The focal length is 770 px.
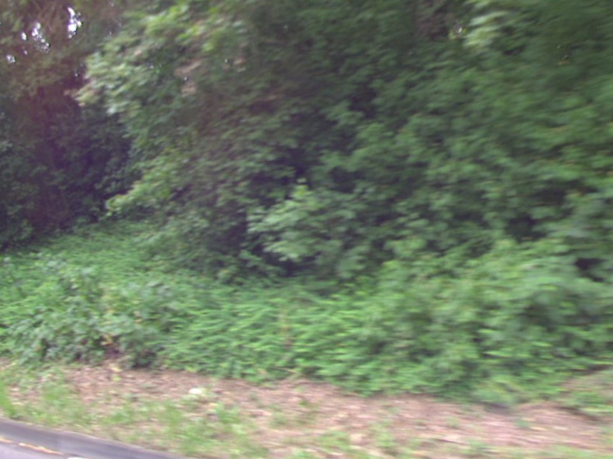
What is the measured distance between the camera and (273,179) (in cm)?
823

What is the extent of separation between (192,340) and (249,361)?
829 millimetres

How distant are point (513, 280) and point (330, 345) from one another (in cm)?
165

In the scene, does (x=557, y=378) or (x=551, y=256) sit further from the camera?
(x=551, y=256)

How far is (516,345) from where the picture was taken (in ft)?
19.3

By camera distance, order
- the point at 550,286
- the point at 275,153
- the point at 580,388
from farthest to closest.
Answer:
the point at 275,153 > the point at 550,286 > the point at 580,388

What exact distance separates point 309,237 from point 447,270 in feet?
4.85

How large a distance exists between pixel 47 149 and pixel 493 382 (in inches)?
505

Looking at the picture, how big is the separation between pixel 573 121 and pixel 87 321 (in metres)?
5.42

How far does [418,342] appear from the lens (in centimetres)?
635

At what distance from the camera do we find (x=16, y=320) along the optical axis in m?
9.84

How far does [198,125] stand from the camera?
934 cm

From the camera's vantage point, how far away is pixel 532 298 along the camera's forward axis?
5844 millimetres

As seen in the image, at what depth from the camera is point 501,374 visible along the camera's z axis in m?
5.91

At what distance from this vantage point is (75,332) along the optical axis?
28.1 feet

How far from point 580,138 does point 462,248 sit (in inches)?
85.3

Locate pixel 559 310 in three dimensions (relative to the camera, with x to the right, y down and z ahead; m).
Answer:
(1.89, 0.60, 5.92)

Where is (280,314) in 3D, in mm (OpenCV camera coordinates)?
(-264, 808, 7507)

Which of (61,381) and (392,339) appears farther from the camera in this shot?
(61,381)

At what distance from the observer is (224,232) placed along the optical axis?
8.78m

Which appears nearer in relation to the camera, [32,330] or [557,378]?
[557,378]

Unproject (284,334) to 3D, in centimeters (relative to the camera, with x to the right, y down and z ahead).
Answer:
(-22, 96, 719)

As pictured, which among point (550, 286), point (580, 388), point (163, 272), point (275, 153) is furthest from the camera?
point (163, 272)
